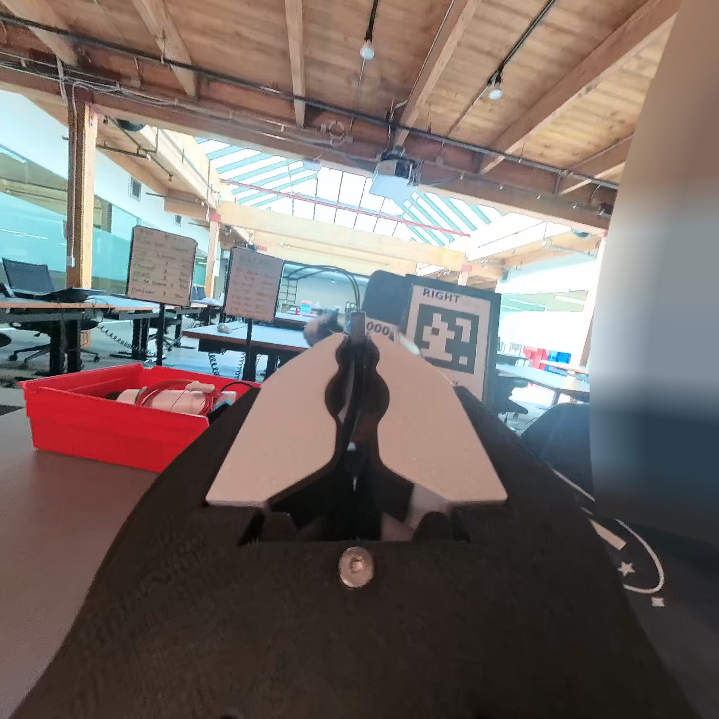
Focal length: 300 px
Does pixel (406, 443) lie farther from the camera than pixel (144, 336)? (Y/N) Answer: N.
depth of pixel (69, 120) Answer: 3.52 m.
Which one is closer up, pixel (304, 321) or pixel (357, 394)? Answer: Pixel (357, 394).
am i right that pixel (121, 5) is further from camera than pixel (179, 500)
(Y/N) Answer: Y.
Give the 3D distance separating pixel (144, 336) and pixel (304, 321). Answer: 2.43 m.
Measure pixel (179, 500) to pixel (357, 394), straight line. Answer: 0.07 m.
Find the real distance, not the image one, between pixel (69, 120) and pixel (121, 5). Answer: 1.44 m.
